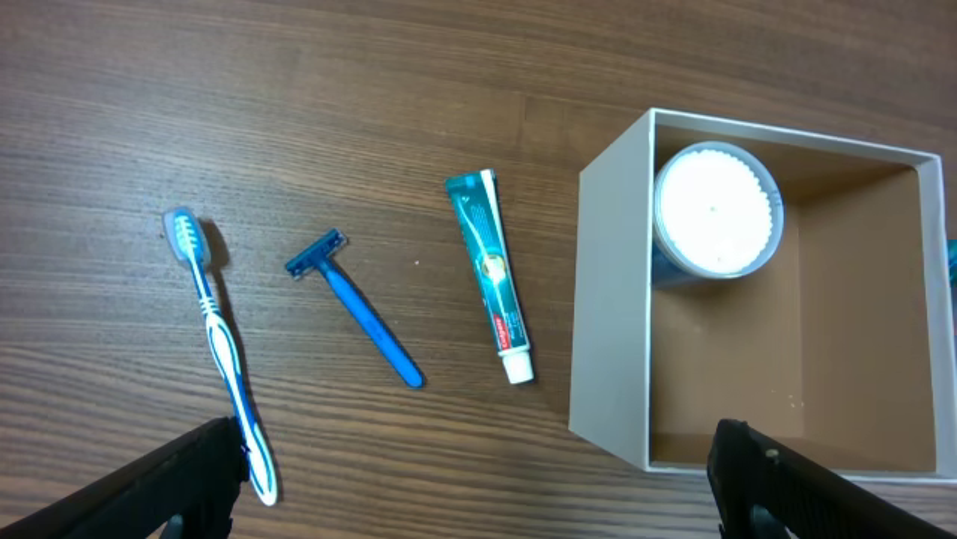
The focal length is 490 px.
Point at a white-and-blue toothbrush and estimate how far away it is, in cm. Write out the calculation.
Pixel: (184, 232)
Opposite edges: (175, 208), (276, 502)
Apparent span = √((276 - 175)² + (502 - 208)²) = 311 px
Real span ≈ 18.6 cm
Depth = focal length · real span / apparent span = 490 · 18.6 / 311 = 29.3 cm
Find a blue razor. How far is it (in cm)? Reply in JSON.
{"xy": [314, 256], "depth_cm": 30.5}
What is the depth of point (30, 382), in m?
0.28
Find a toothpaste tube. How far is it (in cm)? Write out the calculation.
Pixel: (470, 187)
Opposite edges: (468, 174), (520, 382)
Apparent span = √((520 - 468)² + (382 - 174)²) = 214 px
Real span ≈ 14.2 cm
Depth = focal length · real span / apparent span = 490 · 14.2 / 214 = 32.5 cm
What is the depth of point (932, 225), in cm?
28.5
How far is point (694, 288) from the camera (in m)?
0.36
